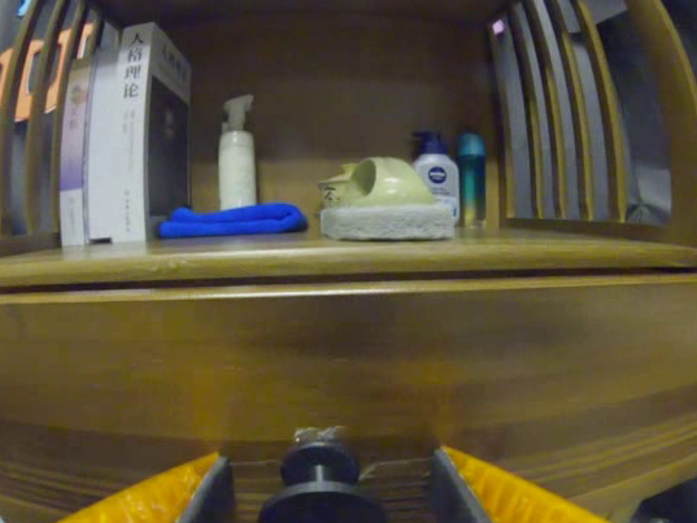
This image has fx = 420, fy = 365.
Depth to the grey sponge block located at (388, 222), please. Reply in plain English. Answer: Close to 232 millimetres.
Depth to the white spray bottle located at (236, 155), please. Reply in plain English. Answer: Close to 477 millimetres.
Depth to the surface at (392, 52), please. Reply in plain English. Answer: Close to 528 millimetres.
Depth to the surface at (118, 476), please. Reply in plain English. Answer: Close to 129 millimetres.
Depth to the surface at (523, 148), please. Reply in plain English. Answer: Close to 498 millimetres.
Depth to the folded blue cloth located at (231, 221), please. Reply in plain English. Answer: Close to 388 millimetres.
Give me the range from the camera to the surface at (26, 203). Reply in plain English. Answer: 305 millimetres from the camera.
